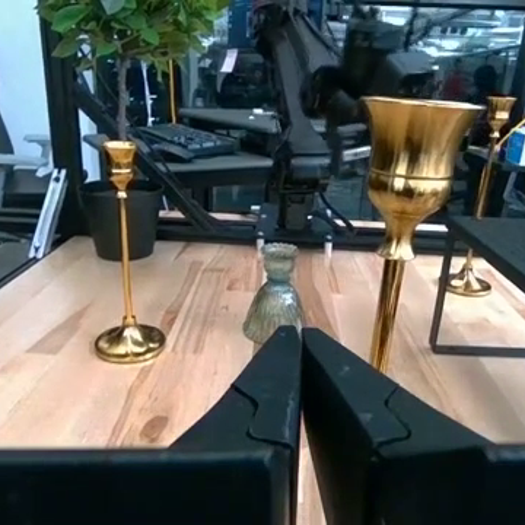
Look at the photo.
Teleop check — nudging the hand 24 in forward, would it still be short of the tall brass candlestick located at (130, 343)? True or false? False.
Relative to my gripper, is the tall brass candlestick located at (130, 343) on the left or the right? Left.
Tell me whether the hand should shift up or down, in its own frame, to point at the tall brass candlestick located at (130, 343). Down.
